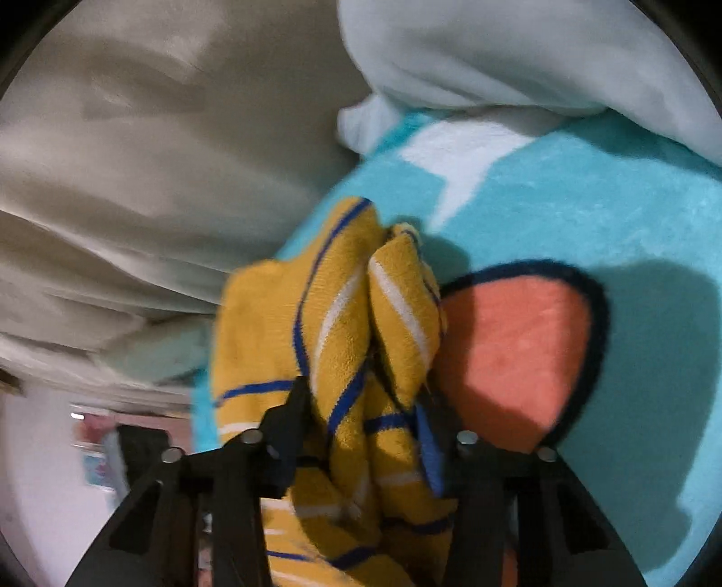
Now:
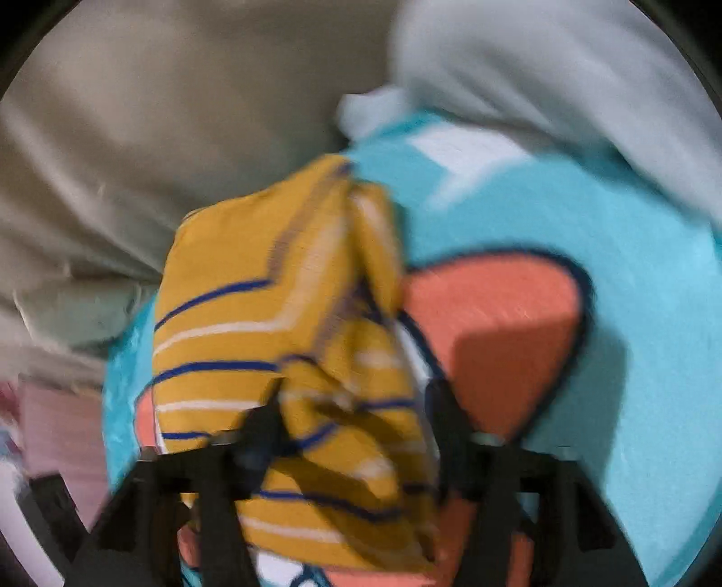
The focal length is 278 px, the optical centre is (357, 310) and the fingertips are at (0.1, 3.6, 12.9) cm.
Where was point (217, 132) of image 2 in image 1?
[229, 187]
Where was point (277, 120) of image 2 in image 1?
[280, 158]
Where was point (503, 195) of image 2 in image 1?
[502, 198]
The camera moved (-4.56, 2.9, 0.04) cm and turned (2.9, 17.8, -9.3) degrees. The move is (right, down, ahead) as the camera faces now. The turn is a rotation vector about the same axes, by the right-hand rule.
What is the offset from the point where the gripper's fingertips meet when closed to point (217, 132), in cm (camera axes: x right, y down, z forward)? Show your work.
Same point in image 1: (229, 187)
Lens distortion: too large to triangulate
Estimated depth ≈ 20.7 cm
Right of the camera ≈ -13.8 cm
Down from the camera ≈ -17.7 cm
Offset = (right, down, depth) − fingertips = (-13.8, -17.7, 20.7) − (0.1, 3.6, 12.9) = (-13.9, -21.3, 7.8) cm
Would the fingertips close on that exact spot? no
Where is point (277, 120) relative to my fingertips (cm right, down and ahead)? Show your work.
Same point in image 1: (280, 158)
Lens distortion: too large to triangulate
Estimated depth ≈ 21.8 cm
Right of the camera ≈ -7.8 cm
Down from the camera ≈ -18.7 cm
Offset = (right, down, depth) − fingertips = (-7.8, -18.7, 21.8) − (0.1, 3.6, 12.9) = (-7.9, -22.3, 8.9) cm
Would the fingertips close on that exact spot? no
